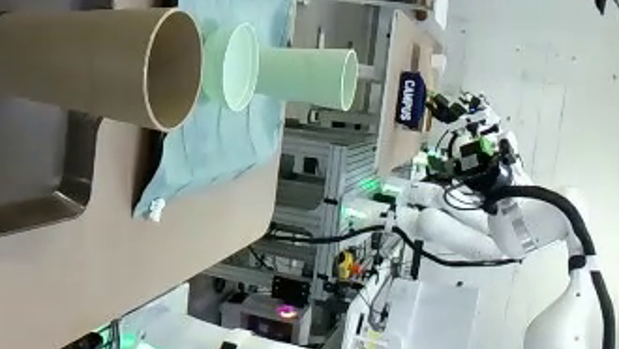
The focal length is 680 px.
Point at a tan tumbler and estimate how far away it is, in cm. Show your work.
Position in the image: (117, 64)
Endpoints: (90, 12), (90, 113)
Size in the image = 113 - 12 = 101 px
Actual size ≈ 7.1 cm
Depth = focal length × actual size / size in the image = 680 × 7.1 / 101 = 47.8 cm
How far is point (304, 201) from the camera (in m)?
3.08
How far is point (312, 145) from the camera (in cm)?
254.7
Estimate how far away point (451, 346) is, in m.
2.47
